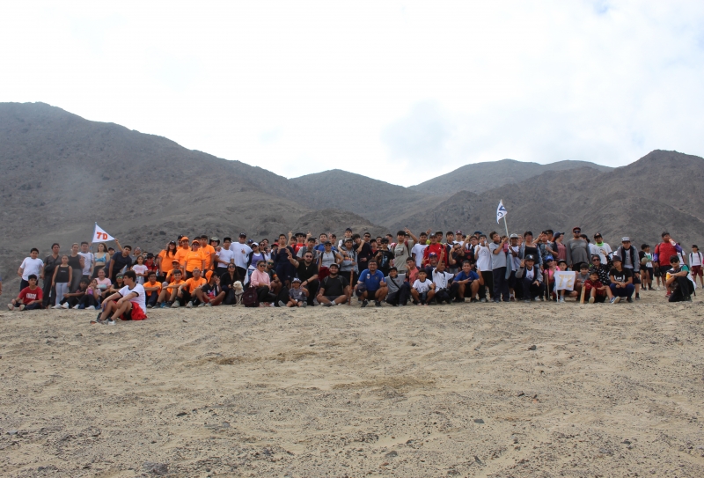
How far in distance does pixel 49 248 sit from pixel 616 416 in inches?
1763

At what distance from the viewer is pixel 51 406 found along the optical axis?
5.11 metres

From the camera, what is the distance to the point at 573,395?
5.13 meters

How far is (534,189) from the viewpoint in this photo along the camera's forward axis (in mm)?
57531

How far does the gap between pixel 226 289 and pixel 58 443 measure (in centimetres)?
788

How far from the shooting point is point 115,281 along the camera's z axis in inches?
497

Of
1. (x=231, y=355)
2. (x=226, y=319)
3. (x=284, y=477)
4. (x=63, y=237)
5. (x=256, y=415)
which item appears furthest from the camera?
(x=63, y=237)

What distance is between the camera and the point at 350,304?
11.8m

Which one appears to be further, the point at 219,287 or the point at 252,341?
the point at 219,287

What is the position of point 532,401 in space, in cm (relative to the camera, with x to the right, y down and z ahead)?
(168, 152, 498)

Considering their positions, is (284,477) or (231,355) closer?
(284,477)

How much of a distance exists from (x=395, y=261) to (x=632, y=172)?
53.2 m

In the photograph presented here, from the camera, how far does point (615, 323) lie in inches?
328

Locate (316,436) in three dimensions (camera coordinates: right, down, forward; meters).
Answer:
(-0.28, 1.56, 4.23)

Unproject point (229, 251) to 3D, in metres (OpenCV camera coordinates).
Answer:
(-2.95, 0.30, 12.85)

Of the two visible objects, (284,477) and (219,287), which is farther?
(219,287)

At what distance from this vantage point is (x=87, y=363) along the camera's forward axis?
6816 millimetres

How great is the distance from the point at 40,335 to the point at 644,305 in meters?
10.4

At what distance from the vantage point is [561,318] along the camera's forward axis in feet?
29.4

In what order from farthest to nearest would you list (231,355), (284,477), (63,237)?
1. (63,237)
2. (231,355)
3. (284,477)

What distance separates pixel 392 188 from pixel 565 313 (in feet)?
227

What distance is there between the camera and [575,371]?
5938mm

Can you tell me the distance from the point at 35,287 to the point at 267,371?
8553 millimetres
